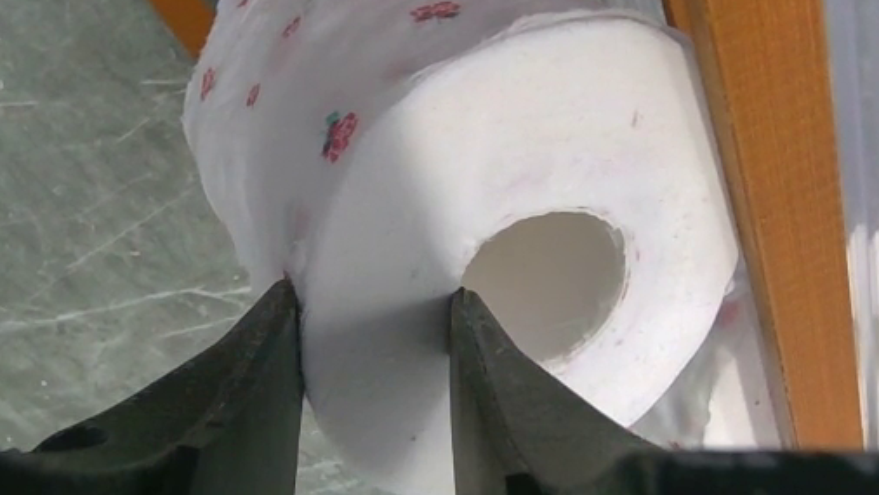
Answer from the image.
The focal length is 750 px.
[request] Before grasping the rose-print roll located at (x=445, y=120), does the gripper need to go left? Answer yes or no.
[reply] no
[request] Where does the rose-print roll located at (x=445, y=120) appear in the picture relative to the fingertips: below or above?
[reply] above
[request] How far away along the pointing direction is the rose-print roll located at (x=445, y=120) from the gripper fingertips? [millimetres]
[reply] 11 mm
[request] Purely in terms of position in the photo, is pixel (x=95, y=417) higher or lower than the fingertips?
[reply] lower
